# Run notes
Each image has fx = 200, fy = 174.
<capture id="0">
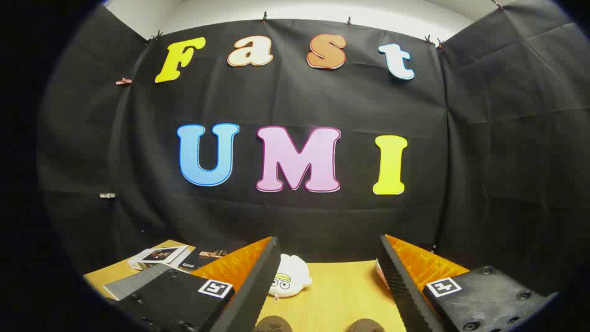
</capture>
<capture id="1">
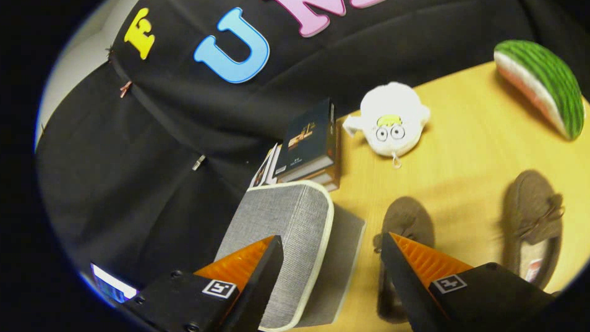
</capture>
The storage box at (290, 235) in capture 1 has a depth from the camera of 0.252m.
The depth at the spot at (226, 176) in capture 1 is 1.185m.
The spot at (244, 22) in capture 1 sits 0.546m from the camera.
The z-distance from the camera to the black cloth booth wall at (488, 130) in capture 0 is 0.591m.
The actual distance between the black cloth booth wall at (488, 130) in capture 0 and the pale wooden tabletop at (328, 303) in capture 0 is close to 1.031m.
